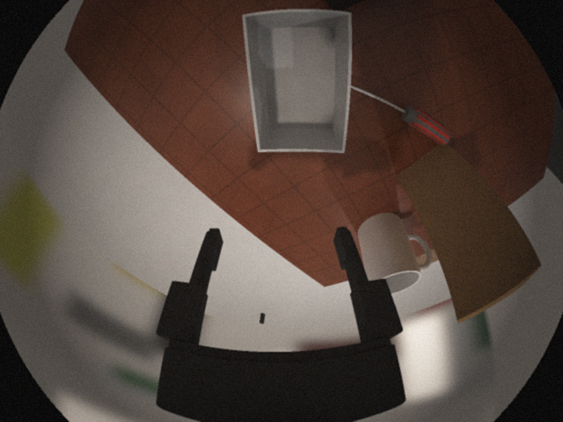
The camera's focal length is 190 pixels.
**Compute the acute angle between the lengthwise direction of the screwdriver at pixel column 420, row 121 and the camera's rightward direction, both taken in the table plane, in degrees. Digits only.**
12

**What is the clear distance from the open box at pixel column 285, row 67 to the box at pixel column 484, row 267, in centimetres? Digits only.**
11

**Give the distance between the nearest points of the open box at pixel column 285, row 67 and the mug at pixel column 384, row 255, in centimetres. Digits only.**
15

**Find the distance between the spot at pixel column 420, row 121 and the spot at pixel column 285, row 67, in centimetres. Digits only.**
15

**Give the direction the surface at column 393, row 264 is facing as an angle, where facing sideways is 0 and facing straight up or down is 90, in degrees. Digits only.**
0

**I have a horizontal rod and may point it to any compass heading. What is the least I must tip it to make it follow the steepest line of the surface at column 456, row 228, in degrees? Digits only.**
90

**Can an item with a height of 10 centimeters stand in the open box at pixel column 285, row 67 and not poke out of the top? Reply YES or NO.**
NO.

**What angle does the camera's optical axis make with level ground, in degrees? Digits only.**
46

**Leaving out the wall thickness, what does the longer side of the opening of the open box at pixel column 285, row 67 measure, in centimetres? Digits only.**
11

